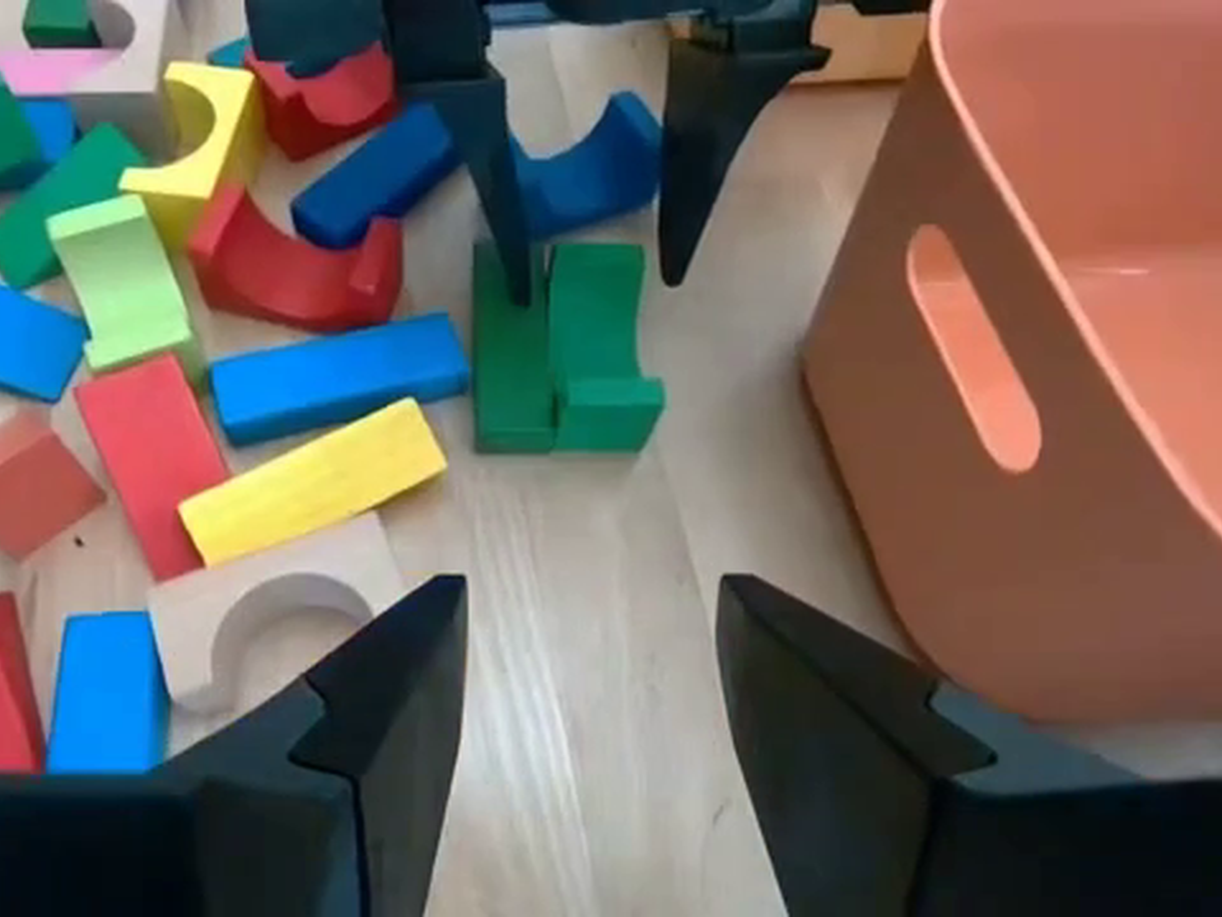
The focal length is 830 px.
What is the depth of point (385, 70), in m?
0.312
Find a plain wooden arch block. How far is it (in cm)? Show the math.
Position in the image: (324, 571)
Edges: (162, 656), (397, 574)
Apparent span = sqrt((397 - 162)^2 + (656 - 574)^2) = 249 px
Physical span ≈ 5.9 cm
Distance = focal length * physical span / apparent span = 830 * 5.9 / 249 = 19.7 cm
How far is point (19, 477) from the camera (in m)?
0.208
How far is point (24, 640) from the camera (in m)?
0.221
